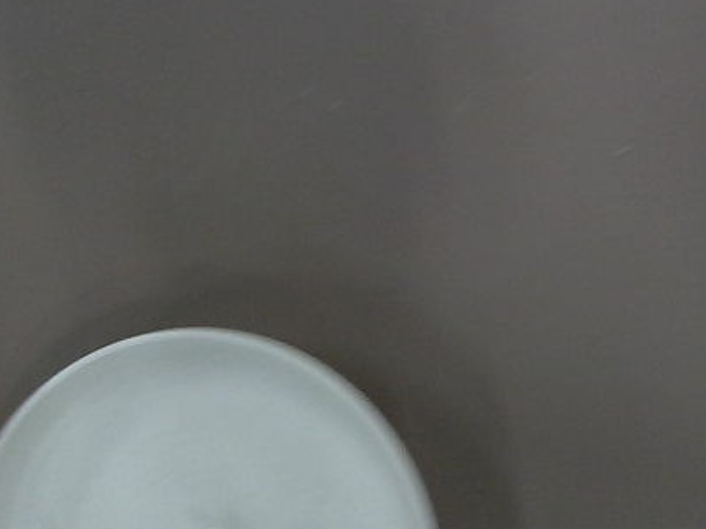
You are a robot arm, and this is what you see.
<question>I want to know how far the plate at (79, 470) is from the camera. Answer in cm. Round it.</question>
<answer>Its depth is about 36 centimetres.</answer>
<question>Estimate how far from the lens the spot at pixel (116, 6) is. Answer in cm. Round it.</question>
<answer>It's roughly 35 centimetres from the lens.</answer>
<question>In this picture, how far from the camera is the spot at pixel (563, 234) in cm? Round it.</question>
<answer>Roughly 32 centimetres.</answer>
